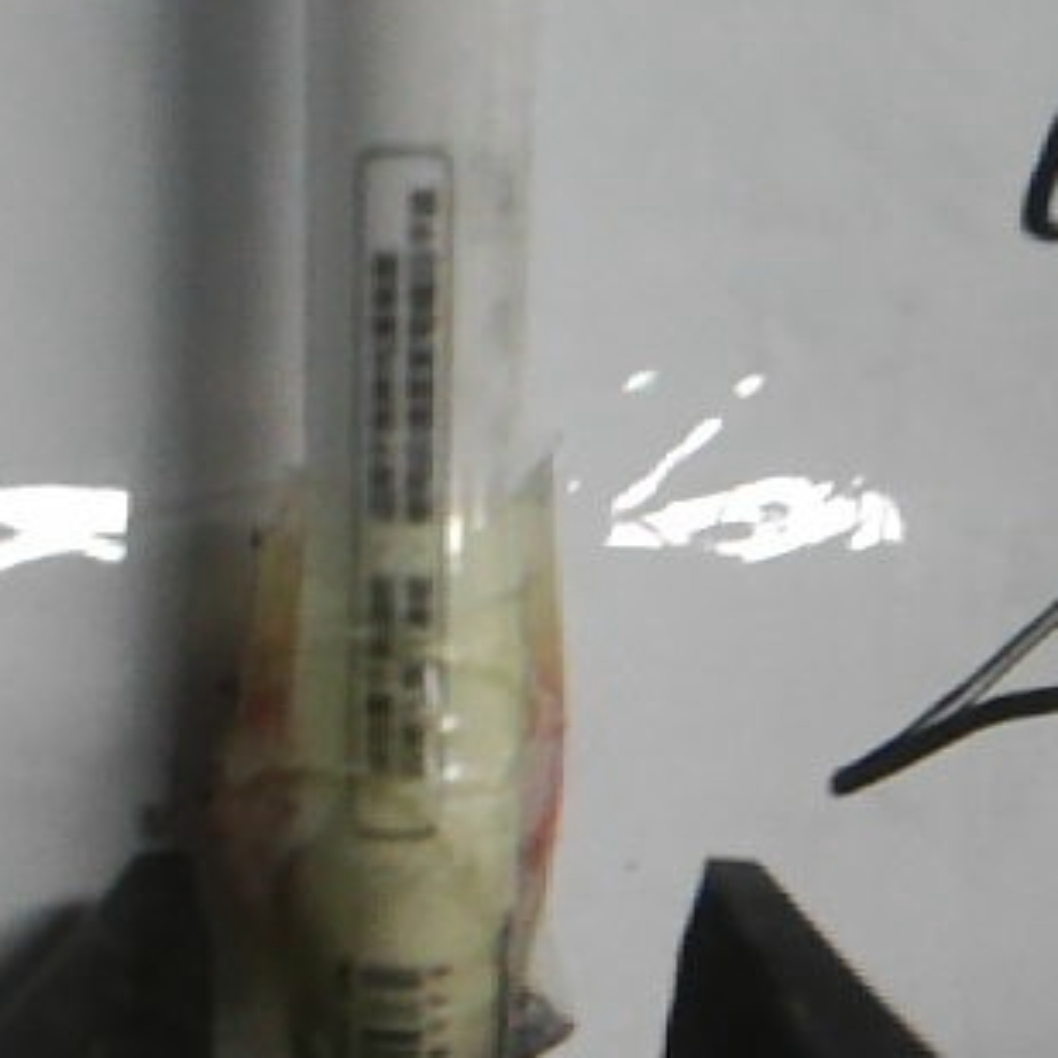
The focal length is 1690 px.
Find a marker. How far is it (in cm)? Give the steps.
Position in the image: (410, 699)
Edges: (307, 560), (527, 565)
Span in the image = sqrt((527 - 307)^2 + (565 - 560)^2) = 220 px
Physical span: about 1.5 cm
Depth = focal length * physical span / span in the image = 1690 * 1.5 / 220 = 11.5 cm
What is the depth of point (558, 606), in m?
0.142
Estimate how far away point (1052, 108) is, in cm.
16.1
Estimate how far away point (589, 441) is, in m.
0.142
